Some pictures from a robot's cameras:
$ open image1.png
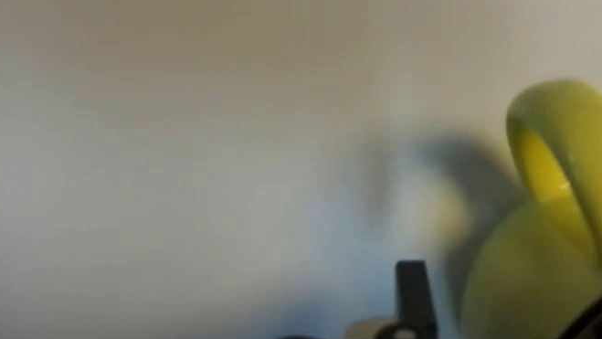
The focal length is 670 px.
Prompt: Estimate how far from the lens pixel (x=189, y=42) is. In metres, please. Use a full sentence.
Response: The image puts pixel (x=189, y=42) at a depth of 0.175 meters.

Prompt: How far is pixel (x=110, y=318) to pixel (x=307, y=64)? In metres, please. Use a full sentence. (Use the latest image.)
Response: Measured point to point, pixel (x=110, y=318) and pixel (x=307, y=64) are 0.091 meters apart.

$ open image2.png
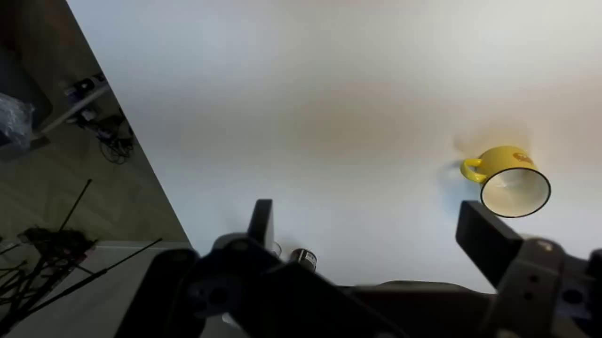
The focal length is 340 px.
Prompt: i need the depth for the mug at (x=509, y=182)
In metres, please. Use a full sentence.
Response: In camera coordinates, the mug at (x=509, y=182) has a depth of 0.592 meters.

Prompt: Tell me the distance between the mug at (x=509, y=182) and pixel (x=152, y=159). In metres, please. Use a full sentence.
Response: The mug at (x=509, y=182) and pixel (x=152, y=159) sit about 0.728 meters from each other.

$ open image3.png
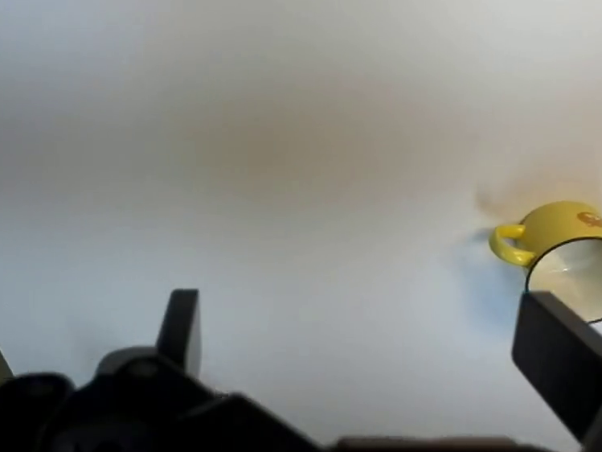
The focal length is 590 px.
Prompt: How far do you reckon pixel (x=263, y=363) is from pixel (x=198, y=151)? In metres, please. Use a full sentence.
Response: The actual distance between pixel (x=263, y=363) and pixel (x=198, y=151) is close to 0.304 meters.

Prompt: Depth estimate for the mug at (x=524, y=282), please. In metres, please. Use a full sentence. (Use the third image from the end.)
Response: The range from the camera to the mug at (x=524, y=282) is 0.153 meters.

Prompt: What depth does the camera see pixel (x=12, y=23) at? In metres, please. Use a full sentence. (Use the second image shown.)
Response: The image puts pixel (x=12, y=23) at a depth of 1.580 meters.

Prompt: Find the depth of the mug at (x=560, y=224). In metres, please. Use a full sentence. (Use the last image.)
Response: The camera depth at the mug at (x=560, y=224) is 0.555 meters.

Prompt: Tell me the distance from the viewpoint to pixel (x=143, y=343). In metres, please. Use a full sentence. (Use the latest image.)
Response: The range from the camera to pixel (x=143, y=343) is 0.774 meters.

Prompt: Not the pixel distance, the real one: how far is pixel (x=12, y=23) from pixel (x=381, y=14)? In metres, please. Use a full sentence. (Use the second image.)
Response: The straight-line distance between pixel (x=12, y=23) and pixel (x=381, y=14) is 1.852 meters.

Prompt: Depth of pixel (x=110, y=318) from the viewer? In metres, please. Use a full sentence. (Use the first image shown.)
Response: The distance from the camera to pixel (x=110, y=318) comes out to 0.193 meters.

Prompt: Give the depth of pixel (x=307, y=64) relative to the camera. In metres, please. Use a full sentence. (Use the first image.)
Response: The camera depth at pixel (x=307, y=64) is 0.174 meters.

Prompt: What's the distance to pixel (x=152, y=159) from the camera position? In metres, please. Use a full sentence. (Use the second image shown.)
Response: The depth of pixel (x=152, y=159) is 0.789 meters.

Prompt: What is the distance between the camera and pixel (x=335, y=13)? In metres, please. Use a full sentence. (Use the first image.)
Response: The camera is separated from pixel (x=335, y=13) by 0.171 meters.

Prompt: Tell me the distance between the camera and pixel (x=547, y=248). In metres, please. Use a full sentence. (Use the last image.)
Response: Pixel (x=547, y=248) sits 0.534 meters from the camera.

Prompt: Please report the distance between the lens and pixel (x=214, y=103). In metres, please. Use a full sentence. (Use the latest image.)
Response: In camera coordinates, pixel (x=214, y=103) has a depth of 0.584 meters.

